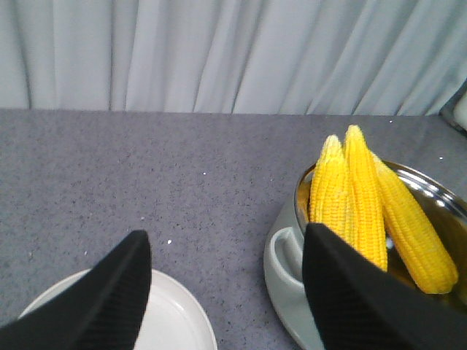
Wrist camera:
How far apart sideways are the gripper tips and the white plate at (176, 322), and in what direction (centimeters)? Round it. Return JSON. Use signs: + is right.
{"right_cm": -5}
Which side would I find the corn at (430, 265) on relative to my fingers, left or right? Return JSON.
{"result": "right"}
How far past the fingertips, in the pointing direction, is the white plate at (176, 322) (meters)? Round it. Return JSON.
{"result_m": 0.20}
